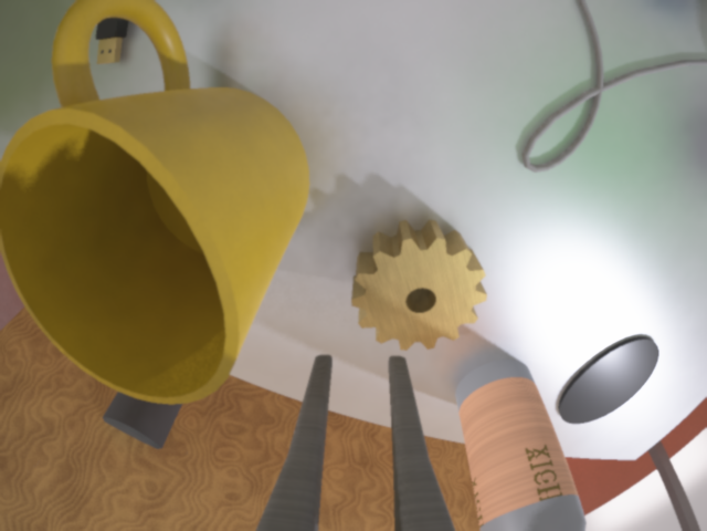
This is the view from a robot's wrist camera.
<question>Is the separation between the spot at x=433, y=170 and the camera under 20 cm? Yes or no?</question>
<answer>Yes</answer>
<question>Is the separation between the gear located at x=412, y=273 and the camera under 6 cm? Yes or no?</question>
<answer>No</answer>
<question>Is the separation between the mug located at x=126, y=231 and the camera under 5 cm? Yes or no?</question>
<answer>No</answer>
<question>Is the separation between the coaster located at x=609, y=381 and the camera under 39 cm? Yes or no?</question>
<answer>Yes</answer>
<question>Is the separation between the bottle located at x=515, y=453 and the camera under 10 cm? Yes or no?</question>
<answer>No</answer>
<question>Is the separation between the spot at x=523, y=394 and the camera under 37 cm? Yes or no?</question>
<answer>Yes</answer>
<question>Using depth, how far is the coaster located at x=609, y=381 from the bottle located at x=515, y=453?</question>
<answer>~13.3 cm</answer>
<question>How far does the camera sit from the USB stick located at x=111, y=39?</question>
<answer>~9.5 cm</answer>
